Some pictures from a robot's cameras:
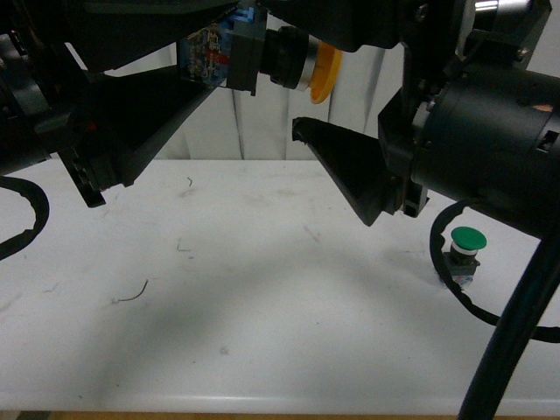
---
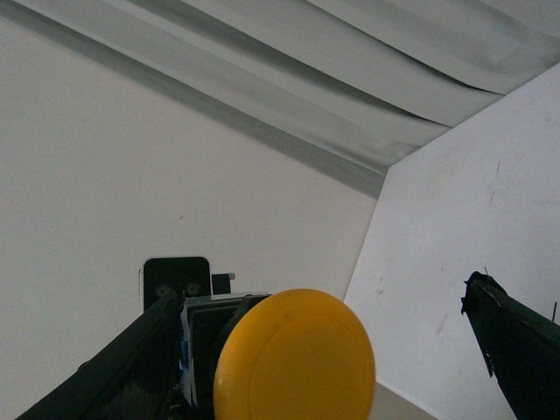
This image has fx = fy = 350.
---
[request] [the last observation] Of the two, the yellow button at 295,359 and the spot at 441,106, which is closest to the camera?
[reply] yellow button at 295,359
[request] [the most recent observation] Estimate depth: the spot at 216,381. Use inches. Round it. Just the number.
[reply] 3
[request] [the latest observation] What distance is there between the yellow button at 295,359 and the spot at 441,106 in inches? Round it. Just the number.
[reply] 25
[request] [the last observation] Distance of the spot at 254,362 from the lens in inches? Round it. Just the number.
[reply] 3
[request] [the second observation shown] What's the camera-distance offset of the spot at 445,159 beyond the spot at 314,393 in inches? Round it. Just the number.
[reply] 22
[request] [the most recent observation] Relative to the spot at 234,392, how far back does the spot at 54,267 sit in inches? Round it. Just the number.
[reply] 26
